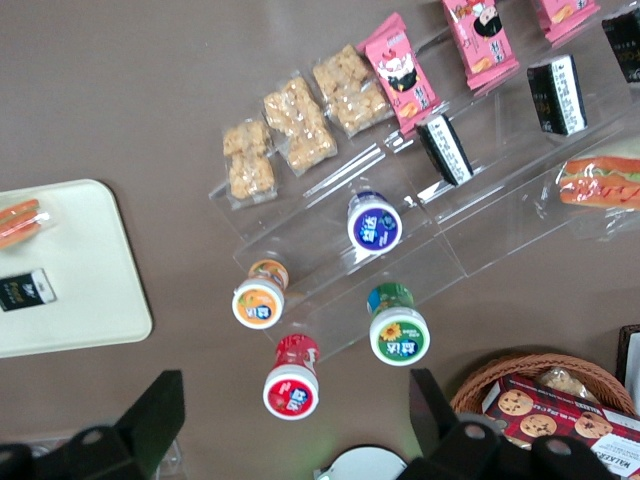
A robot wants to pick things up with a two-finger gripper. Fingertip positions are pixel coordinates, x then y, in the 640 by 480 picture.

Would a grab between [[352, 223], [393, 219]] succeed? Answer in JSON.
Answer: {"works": false, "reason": "too_narrow"}

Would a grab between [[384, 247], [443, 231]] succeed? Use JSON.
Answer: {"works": false, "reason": "finger_hits_object"}

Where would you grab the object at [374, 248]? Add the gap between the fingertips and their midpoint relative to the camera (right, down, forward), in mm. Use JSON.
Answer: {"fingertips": [[339, 232], [405, 210]], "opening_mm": 75, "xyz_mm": [52, -20, 422]}

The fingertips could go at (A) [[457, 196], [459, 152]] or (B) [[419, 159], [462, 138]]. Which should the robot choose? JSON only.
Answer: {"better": "B", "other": "finger_hits_object"}

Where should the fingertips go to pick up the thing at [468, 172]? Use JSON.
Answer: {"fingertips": [[419, 161], [462, 137]]}

